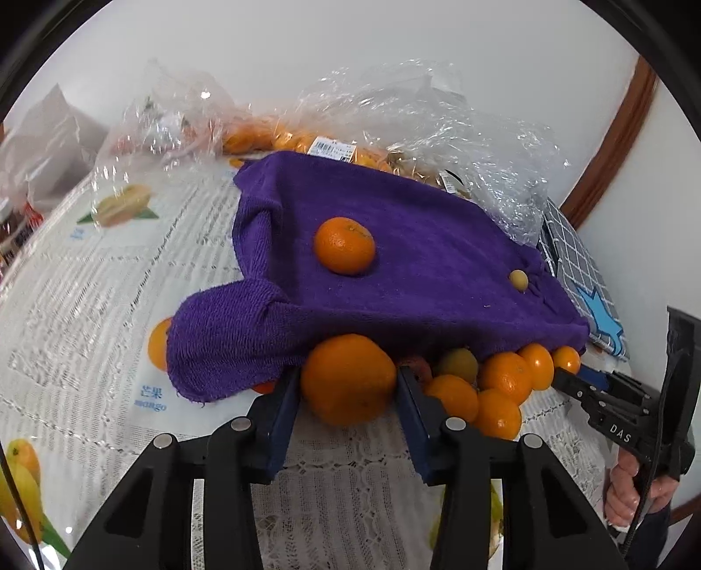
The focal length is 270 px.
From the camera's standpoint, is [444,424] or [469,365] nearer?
[444,424]

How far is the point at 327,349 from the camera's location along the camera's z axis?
4.27 inches

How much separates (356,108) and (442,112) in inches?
5.30

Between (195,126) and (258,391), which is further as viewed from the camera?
(195,126)

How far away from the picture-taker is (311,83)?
0.298 metres

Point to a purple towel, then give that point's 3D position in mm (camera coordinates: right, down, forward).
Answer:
[416,272], at (57, -26, 215)

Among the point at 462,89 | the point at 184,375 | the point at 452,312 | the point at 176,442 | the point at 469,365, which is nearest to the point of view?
the point at 176,442

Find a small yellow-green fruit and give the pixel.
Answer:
[518, 279]

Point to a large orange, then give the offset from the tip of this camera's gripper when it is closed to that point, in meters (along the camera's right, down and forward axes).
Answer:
(348, 395), offset (0.001, 0.000, -0.032)

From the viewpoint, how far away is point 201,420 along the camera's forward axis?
0.099 meters

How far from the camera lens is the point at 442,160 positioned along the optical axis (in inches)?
12.79

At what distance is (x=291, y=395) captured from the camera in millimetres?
97

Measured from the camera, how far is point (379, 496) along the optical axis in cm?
10.0

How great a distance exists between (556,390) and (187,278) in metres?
0.309

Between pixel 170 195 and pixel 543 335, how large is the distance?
342 millimetres

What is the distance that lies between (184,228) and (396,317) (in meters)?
0.167

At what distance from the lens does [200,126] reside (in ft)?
0.691

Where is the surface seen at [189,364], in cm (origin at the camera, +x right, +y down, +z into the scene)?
(-6.6, 2.5, 9.8)

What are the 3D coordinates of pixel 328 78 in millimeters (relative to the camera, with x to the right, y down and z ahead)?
(-27, -333, 293)

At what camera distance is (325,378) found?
0.101 metres
